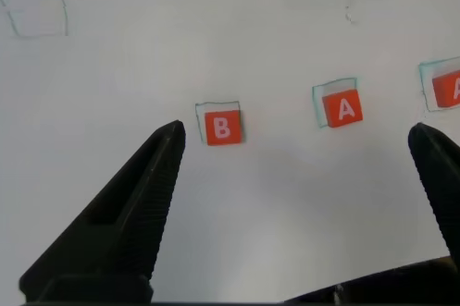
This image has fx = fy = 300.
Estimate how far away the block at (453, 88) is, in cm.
29.1
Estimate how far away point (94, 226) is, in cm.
7.5
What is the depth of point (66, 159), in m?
0.268
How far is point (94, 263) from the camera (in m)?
0.066
